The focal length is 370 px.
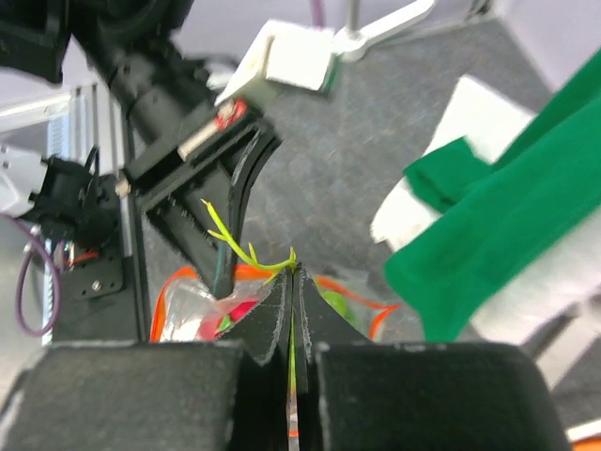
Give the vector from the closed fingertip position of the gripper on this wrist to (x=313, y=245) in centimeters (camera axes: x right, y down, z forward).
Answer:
(2.2, 0.7, 37.5)

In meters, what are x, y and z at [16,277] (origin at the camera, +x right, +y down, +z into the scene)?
(-0.414, 0.075, 0.531)

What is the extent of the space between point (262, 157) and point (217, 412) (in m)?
0.224

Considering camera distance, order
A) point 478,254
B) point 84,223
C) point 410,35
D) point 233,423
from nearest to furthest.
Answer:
point 233,423 < point 478,254 < point 84,223 < point 410,35

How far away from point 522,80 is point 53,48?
0.686m

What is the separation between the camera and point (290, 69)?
21.2 centimetres

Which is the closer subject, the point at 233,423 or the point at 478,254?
the point at 233,423

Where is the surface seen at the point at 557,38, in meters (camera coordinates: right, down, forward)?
(0.423, -0.308, 0.594)

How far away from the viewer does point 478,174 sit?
1.550ft

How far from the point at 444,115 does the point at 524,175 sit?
48.2cm

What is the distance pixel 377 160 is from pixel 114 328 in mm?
452

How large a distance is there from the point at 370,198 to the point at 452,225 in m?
0.360

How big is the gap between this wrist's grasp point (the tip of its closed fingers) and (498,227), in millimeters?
90

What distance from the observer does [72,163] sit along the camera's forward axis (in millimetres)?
441

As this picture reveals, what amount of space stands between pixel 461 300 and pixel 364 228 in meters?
0.346

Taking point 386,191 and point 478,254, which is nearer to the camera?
point 478,254

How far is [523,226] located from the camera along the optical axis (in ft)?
0.475

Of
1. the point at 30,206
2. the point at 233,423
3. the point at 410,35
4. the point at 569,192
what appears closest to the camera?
the point at 233,423

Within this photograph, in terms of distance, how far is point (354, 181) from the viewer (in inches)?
22.10

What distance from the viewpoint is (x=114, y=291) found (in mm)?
504

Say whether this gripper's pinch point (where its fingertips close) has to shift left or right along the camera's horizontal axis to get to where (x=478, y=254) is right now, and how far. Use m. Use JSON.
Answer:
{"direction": "right", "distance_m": 0.083}

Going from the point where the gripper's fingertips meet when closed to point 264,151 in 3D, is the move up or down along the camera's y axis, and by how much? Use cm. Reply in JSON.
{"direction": "up", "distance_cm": 7.0}

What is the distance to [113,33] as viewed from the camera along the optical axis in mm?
219

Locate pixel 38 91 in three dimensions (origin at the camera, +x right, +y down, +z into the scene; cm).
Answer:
(-47.9, -24.7, 66.6)

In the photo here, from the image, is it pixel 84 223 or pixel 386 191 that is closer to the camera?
pixel 84 223

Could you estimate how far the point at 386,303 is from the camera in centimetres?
48.2

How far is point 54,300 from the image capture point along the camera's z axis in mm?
501
